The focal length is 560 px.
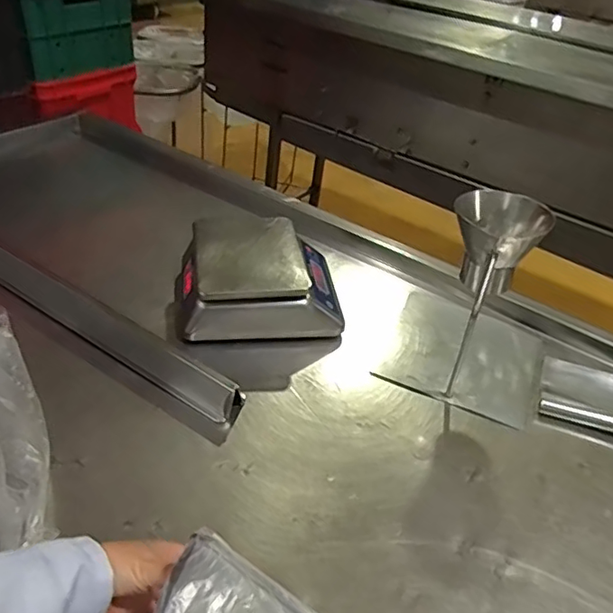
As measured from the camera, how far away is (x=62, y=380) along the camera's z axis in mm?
833

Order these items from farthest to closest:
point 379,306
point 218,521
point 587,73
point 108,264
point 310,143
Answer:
point 310,143 → point 587,73 → point 108,264 → point 379,306 → point 218,521

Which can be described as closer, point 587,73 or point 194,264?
point 194,264

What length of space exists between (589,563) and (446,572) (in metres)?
0.19

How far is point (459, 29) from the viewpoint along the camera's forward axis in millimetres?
1638

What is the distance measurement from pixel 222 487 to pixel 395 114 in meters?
1.38

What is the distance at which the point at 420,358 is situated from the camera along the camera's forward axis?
97.8 centimetres

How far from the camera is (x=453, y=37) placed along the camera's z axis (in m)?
1.64

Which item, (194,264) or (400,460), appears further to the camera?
(194,264)

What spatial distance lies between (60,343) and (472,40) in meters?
1.37

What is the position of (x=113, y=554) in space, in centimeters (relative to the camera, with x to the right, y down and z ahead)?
(-17.0, 21.9, 48.4)

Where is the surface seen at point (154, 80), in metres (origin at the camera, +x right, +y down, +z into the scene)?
(-0.598, -0.885, 2.227)

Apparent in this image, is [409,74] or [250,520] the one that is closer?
[250,520]

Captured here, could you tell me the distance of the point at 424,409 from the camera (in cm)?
89.3

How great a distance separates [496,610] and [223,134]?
2415mm

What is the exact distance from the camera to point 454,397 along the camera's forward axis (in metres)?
0.91

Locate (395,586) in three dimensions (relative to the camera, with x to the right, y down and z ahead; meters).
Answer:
(0.106, 0.334, 0.667)

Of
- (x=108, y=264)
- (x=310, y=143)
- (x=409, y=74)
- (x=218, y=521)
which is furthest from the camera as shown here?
(x=310, y=143)

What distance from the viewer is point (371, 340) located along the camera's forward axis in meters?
1.02

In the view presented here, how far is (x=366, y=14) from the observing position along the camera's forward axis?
180.7 centimetres

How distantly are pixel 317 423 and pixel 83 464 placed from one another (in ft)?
1.10

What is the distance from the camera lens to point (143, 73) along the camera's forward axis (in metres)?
2.17

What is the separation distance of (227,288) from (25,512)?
0.43 m
